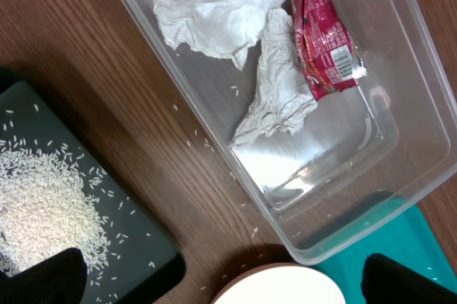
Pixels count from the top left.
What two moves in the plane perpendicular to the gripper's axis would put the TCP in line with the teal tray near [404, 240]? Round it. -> Right 9 inches, then down 7 inches
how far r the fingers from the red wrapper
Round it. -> 10 inches
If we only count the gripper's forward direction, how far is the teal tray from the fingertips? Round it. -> 9 inches
